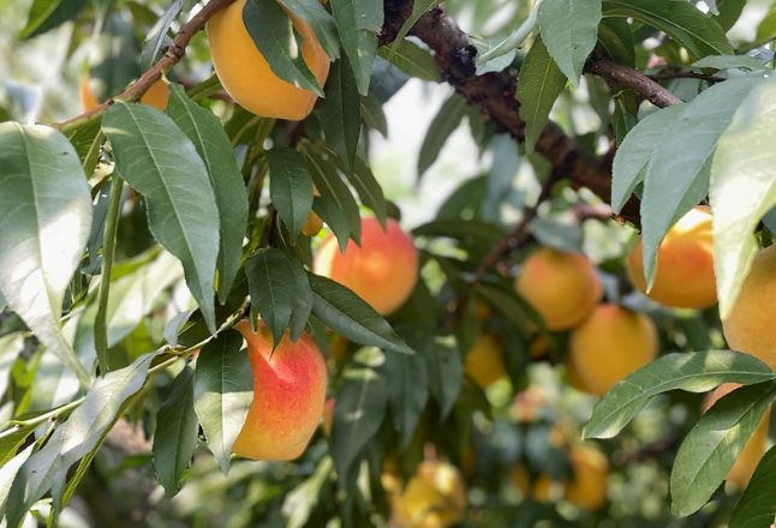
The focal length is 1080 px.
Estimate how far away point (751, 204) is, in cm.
41.3
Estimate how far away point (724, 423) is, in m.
0.528
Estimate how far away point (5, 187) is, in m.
0.472
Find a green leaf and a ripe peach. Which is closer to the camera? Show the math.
Green leaf: at (169, 191), depth ~ 48.8 cm
Ripe peach: at (281, 395), depth ~ 59.5 cm
Comparison: 48.8 < 59.5
Closer to the camera: green leaf
